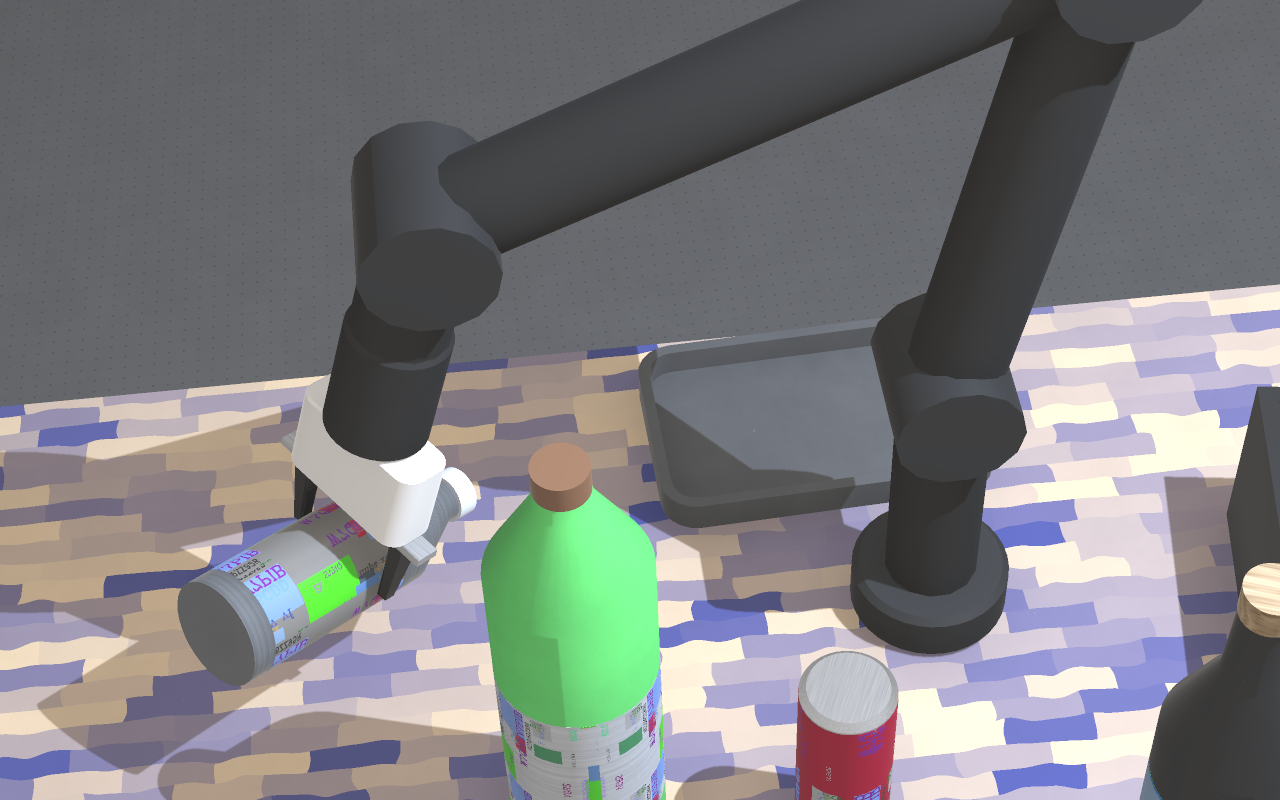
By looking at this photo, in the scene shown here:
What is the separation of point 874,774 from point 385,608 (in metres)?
0.347

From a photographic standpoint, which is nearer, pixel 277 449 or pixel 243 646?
pixel 243 646

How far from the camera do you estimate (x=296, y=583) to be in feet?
4.352

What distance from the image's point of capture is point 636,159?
1157 millimetres

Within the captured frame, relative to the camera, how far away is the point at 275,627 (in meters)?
1.314

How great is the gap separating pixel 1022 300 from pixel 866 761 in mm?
257

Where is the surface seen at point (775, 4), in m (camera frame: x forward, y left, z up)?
(2.813, -0.158, 0.461)

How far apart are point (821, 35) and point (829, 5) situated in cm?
1.6

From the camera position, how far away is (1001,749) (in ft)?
4.603

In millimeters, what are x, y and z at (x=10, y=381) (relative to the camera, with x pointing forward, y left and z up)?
(2455, 640, 19)

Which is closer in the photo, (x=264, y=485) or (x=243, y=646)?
(x=243, y=646)

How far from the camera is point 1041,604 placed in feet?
4.826

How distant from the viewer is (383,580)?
135.8 cm

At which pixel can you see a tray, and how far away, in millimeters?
(767,425), 1569 millimeters

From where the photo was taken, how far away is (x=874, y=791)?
1309 millimetres

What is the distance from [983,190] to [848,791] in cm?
33.4

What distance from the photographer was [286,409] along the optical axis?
5.234 feet

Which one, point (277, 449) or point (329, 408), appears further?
point (277, 449)
